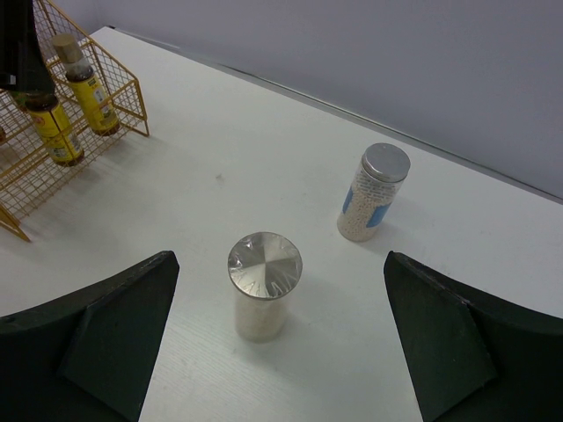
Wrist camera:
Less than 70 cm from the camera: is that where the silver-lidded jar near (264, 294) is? Yep
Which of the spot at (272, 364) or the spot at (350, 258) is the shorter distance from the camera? The spot at (272, 364)
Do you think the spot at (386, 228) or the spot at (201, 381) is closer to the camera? The spot at (201, 381)
